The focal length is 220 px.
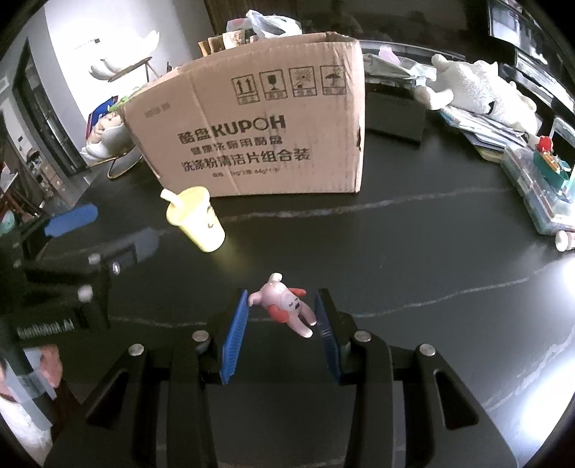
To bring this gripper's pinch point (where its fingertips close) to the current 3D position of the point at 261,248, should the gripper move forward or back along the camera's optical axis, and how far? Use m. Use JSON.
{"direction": "forward", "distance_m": 0.070}

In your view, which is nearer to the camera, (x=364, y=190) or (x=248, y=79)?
(x=248, y=79)

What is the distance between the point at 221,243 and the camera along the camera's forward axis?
212 millimetres

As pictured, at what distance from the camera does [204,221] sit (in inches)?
7.06

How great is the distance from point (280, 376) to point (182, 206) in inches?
6.05

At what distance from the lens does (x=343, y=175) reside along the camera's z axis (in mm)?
198

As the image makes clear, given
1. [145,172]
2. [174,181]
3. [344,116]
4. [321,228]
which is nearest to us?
[344,116]

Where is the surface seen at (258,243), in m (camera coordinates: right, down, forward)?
(-0.022, 0.008, 0.204)

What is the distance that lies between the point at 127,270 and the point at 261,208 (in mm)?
181

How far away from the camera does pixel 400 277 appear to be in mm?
157

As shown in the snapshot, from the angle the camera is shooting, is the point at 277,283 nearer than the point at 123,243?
Yes

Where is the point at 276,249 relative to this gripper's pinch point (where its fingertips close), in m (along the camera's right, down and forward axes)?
(-0.006, -0.024, 0.067)

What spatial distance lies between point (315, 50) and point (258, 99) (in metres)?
0.058

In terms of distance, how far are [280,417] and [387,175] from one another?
254mm

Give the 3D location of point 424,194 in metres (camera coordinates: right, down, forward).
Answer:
(0.153, -0.043, 0.199)

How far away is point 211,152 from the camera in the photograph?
0.194 m

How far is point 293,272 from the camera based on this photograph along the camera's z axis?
179 millimetres

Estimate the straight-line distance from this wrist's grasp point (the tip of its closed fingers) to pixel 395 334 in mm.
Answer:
88

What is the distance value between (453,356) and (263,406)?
14.4cm

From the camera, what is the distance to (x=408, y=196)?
0.202 m

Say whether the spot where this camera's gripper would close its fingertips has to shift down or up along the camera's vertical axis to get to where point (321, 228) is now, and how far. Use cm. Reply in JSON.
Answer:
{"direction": "up", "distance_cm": 4.3}

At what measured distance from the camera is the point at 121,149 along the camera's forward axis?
32.4cm

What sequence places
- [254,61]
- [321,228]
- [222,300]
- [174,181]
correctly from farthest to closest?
1. [174,181]
2. [321,228]
3. [222,300]
4. [254,61]

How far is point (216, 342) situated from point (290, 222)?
6.07 inches

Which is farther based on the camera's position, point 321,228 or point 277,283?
point 321,228

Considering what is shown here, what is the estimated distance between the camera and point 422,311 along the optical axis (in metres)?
0.136

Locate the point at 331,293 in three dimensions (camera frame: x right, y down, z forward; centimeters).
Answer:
(3.7, 4.5, 16.2)
